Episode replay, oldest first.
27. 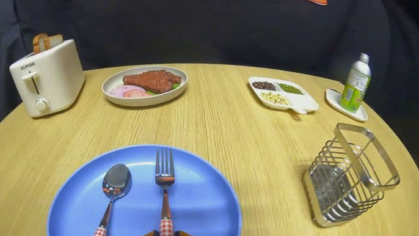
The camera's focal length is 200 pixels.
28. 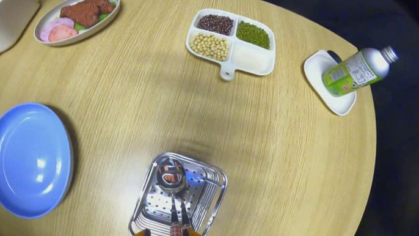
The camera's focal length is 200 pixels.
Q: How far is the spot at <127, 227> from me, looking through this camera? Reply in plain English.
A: In camera coordinates, the spot at <127, 227> has a depth of 0.218 metres.
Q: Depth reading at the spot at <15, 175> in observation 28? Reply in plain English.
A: As far as I can tell, the spot at <15, 175> in observation 28 is 0.200 metres from the camera.
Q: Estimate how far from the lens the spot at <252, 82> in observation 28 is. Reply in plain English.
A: From where the picture was taken, the spot at <252, 82> in observation 28 is about 0.320 metres away.
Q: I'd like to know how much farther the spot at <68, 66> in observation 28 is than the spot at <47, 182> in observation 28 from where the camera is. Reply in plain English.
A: The difference in camera distance, the spot at <68, 66> in observation 28 minus the spot at <47, 182> in observation 28, is 0.070 metres.
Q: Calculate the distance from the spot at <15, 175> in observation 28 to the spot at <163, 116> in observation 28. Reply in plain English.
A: The 3D distance between the spot at <15, 175> in observation 28 and the spot at <163, 116> in observation 28 comes to 0.278 metres.
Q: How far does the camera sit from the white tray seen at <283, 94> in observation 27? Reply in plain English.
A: Measured from the camera, the white tray seen at <283, 94> in observation 27 is 0.443 metres away.
